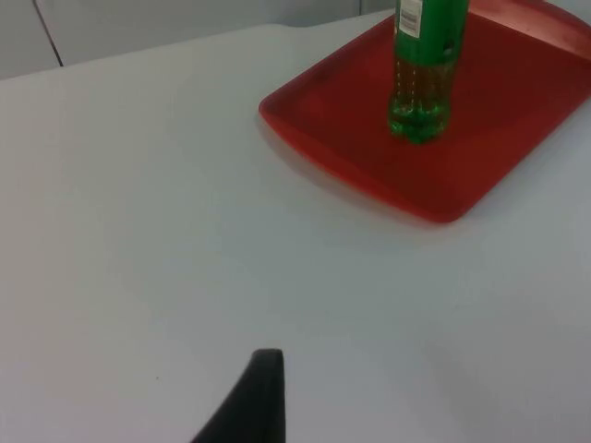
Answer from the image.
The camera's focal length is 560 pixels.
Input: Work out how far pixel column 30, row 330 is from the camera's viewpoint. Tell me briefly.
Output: 46.1 cm, roughly.
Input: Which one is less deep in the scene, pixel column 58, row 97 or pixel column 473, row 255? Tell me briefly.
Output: Closer: pixel column 473, row 255
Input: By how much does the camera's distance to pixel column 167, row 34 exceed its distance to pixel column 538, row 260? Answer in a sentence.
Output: It's 23.7 cm farther away.
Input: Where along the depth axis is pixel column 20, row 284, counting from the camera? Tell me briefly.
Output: 49.3 cm.
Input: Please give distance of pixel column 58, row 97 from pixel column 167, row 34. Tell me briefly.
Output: About 15.6 cm, straight-line.
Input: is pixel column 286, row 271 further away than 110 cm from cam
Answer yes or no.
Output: No.
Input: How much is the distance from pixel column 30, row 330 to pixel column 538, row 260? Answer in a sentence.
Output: The distance is about 42.4 cm.
